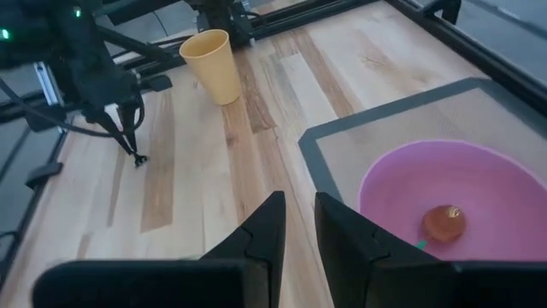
<question>Looking down the gripper's axis, how far ahead of the tips is the pink bowl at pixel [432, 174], in cm? Answer in JSON.</question>
<answer>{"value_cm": 15.7}</answer>
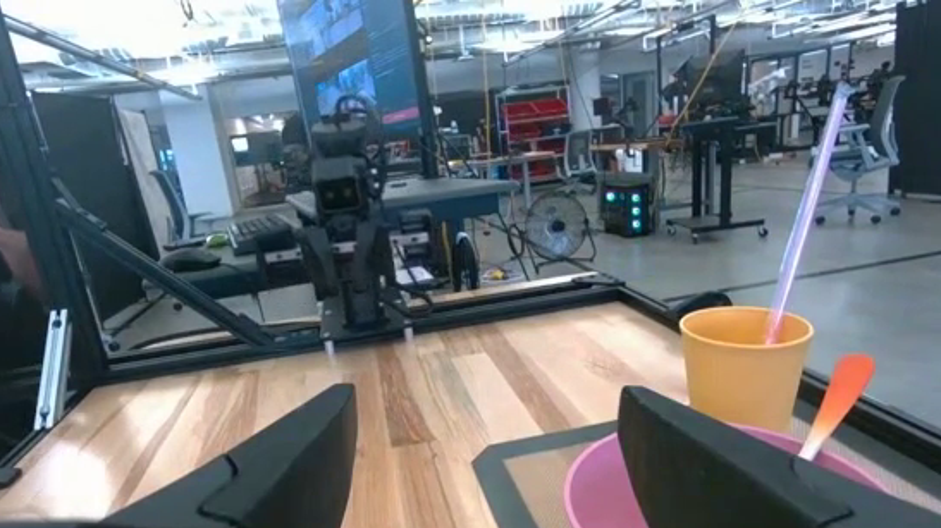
<question>Looking down the gripper's axis, how far ahead of the tips is the slim purple utensil at pixel [811, 196], in cm? Answer in JSON.</question>
<answer>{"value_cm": 29.7}</answer>
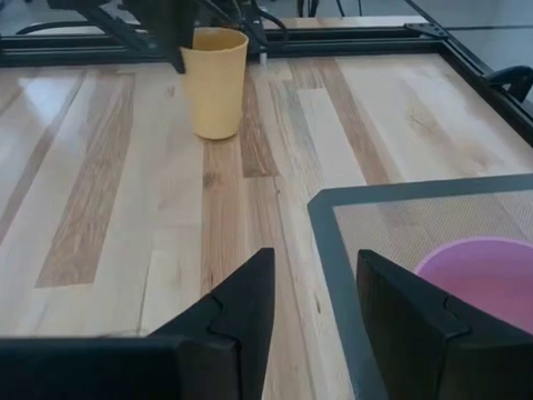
<question>Looking down the gripper's axis, how far ahead of the tips is the cup, in cm? Answer in JSON.</question>
<answer>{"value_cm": 30.6}</answer>
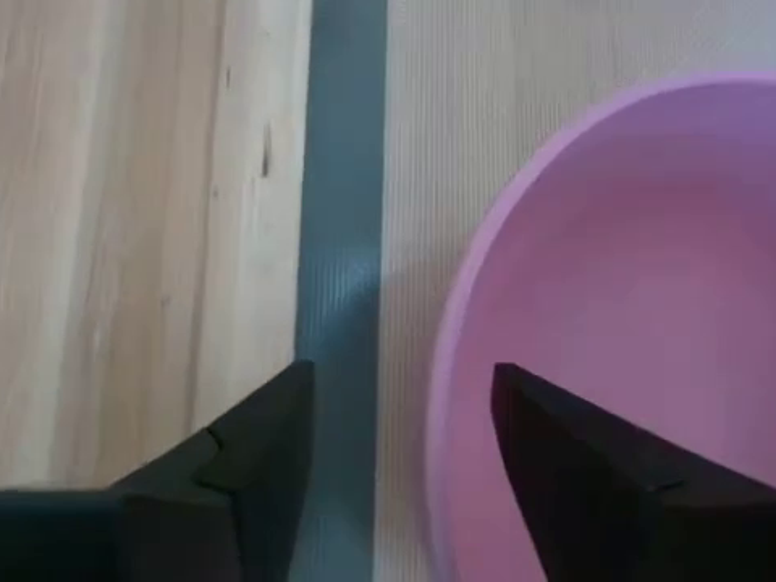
<question>Looking down the gripper's axis, how far ahead of the tips is the pink bowl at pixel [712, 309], in cm? Answer in JSON.</question>
<answer>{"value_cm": 3.6}</answer>
